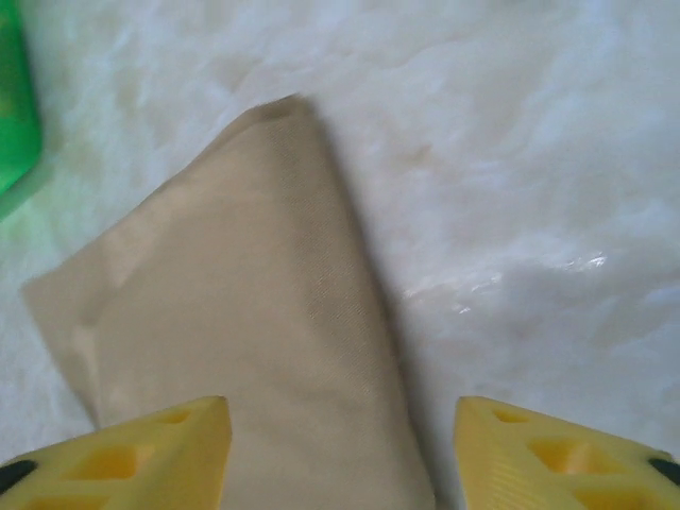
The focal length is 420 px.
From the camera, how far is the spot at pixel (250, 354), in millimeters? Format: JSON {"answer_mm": 265}
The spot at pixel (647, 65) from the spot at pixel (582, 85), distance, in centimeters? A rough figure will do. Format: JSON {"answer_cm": 2}
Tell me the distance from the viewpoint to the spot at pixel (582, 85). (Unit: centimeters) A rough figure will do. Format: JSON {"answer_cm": 17}
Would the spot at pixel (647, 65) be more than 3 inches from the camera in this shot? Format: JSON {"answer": true}
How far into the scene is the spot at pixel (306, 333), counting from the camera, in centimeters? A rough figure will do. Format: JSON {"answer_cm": 24}
